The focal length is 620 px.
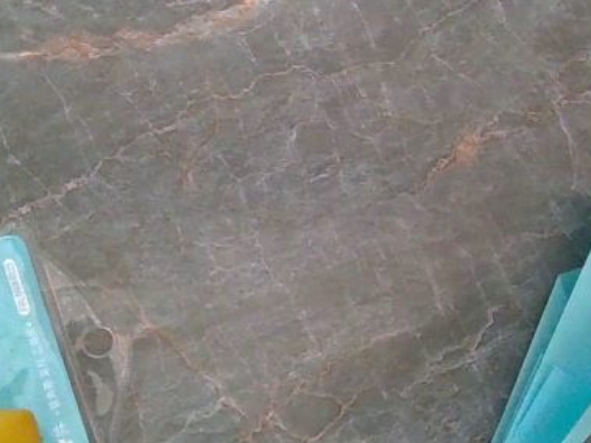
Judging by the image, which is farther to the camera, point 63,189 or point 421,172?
point 421,172

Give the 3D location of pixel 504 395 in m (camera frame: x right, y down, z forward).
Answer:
(0.085, 0.071, 0.246)

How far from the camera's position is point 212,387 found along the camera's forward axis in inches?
8.23

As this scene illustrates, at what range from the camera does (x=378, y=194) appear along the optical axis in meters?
0.247

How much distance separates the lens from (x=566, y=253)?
274 millimetres

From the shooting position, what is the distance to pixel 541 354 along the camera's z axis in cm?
24.8

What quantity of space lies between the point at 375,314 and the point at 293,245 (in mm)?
41

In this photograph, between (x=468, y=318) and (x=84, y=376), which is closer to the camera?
(x=84, y=376)

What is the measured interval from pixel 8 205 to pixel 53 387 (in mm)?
60

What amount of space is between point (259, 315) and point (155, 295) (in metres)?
0.037

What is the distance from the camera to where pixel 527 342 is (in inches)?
10.14

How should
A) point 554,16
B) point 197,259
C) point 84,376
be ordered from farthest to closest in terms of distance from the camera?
1. point 554,16
2. point 197,259
3. point 84,376

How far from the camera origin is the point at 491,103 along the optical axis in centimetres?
27.9

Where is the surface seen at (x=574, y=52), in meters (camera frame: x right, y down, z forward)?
(0.144, -0.087, 0.306)

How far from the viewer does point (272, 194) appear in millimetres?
232

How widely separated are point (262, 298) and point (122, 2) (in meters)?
0.121

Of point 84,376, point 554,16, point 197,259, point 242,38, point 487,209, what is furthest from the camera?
point 554,16

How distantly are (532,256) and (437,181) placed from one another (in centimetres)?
5.6

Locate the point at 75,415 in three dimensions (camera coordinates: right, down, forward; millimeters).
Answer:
(-66, 59, 190)

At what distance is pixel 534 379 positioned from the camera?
24.2 cm

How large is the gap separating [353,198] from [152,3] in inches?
4.21

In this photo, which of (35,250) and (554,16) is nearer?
(35,250)

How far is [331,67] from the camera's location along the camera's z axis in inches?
10.00
